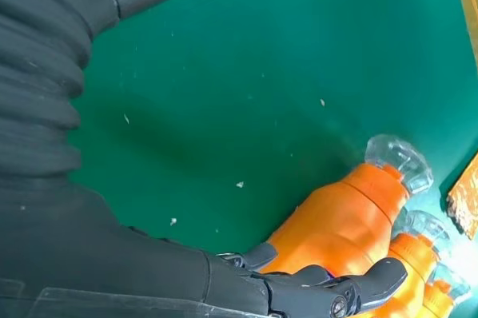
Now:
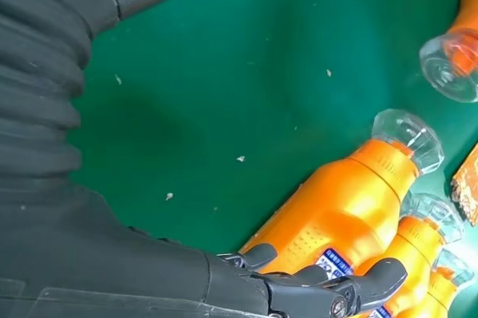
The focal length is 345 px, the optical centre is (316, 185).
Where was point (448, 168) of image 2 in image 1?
[443, 185]
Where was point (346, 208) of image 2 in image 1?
[338, 230]
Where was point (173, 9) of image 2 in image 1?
[176, 54]
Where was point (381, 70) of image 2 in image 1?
[374, 97]
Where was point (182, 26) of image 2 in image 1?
[184, 69]
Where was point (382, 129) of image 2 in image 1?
[374, 154]
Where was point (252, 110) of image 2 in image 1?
[250, 140]
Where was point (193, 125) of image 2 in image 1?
[195, 156]
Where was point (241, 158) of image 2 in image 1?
[240, 184]
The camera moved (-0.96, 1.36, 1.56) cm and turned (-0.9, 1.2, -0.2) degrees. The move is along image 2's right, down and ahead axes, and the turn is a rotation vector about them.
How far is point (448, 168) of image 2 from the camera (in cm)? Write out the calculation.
Same point in image 1: (443, 185)
Lens distortion: small
Corrected for the turn = (443, 185) rotated by (0.9, -1.2, 0.2) degrees = (435, 180)
Shift in x = 435 - 448 = -13 px
Pixels from centre = 435 - 316 = 119 px
Depth = (focal length × move right - pixels from centre × move ahead) / shift = (345 × (-0.96) - 119 × 1.56) / (-13) = (-331.2 - 185.64) / (-13) = -516.84 / (-13) = 39.8 cm
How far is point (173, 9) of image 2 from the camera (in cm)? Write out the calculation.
Same point in image 1: (176, 54)
Lens distortion: small
Corrected for the turn = (176, 54) rotated by (0.9, -1.2, 0.2) degrees = (167, 46)
Shift in y = 46 - 9 = 37 px
Pixels from centre = 46 - 185 = -139 px
Depth = (focal length × move down - pixels from centre × move ahead) / shift = (345 × 1.36 - (-139) × 1.56) / 37 = (469.2 - (-216.84)) / 37 = 686.04 / 37 = 18.5 cm
